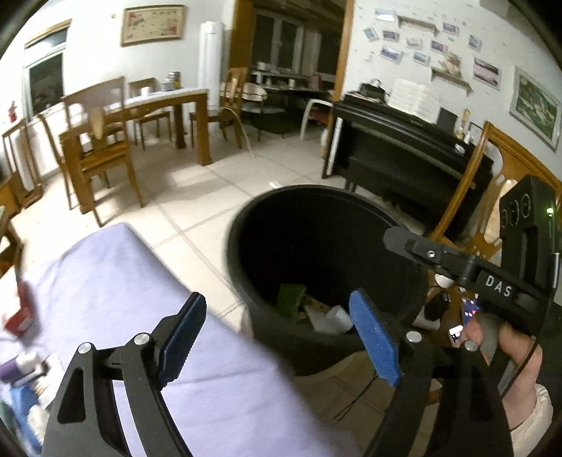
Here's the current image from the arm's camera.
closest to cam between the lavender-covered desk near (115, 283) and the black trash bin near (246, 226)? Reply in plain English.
That's the lavender-covered desk.
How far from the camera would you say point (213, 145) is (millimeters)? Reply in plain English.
Looks like 2471mm.
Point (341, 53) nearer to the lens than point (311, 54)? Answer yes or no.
yes
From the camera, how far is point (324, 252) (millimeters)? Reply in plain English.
Roughly 408mm.
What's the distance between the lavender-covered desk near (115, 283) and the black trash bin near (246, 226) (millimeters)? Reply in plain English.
About 179mm, straight-line.
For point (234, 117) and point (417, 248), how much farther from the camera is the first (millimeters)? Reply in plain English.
Roughly 2134mm farther from the camera.
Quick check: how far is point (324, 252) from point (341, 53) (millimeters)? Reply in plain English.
About 2308mm, straight-line.
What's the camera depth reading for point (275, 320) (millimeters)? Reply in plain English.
Estimated at 176mm.
